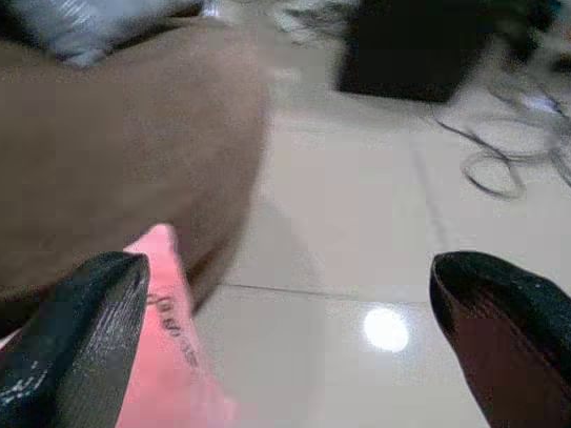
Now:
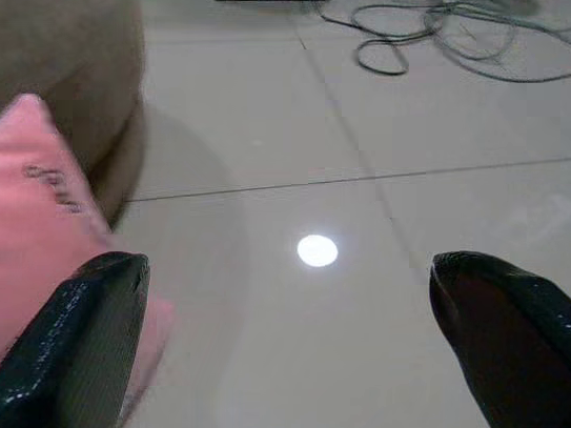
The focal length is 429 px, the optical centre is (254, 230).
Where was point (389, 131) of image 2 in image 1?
hidden
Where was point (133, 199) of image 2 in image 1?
[222, 283]
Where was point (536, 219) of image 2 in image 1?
out of view
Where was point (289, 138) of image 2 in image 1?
[384, 248]
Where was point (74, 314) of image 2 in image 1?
on the gripper
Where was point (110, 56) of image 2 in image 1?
[235, 176]
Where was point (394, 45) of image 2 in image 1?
[511, 164]
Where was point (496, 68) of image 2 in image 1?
out of view
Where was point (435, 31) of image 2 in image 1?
[558, 153]
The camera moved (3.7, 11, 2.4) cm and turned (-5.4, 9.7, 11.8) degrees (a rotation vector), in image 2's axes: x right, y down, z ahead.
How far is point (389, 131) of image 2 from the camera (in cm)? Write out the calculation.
Same point in image 1: hidden, so can't triangulate
Depth by eye: about 96.4 cm
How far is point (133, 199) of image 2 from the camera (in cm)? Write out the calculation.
Same point in image 1: (222, 283)
Lens distortion: small
Without the rotation = (222, 283) rotated by (5.4, -9.7, -11.8) degrees = (156, 256)
Parallax in y = 256 - 199 = 57 px
Pixels from centre = 256 - 230 = 26 px
Depth = (focal length * move down - pixels from centre * move ahead) / parallax = (429 * 11 - 26 * 2.4) / 57 = (4719 - 62.4) / 57 = 4656.6 / 57 = 81.7 cm
